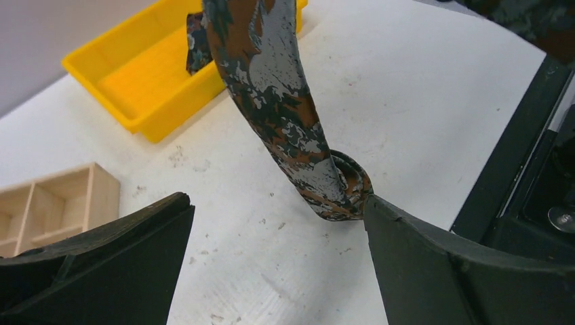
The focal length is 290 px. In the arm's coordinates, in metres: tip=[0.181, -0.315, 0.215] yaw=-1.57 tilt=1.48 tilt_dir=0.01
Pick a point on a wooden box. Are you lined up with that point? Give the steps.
Wooden box: pixel (64, 203)
Spot straight below the gripper: (305, 286)
Gap right in the image ~ -0.330 m
Gap up in the image ~ 0.110 m
Image right, in the arm's axes = (cos(yaw), sin(yaw)) = (cos(-1.57), sin(-1.57)) = (0.001, -1.000)
Image up, in the arm's axes = (-sin(yaw), cos(yaw)) = (1.000, 0.001)
Move = gap right * image right + gap up * image up = -0.330 * (0.001, -1.000) + 0.110 * (1.000, 0.001) = (0.110, 0.330) m
Target = tip + move = (0.181, -0.315) + (0.110, 0.330) = (0.291, 0.015) m
Length of the move = sqrt(0.110**2 + 0.330**2) = 0.348 m
Lined up (within 0.02 m)? 0.348 >= 0.02, so no
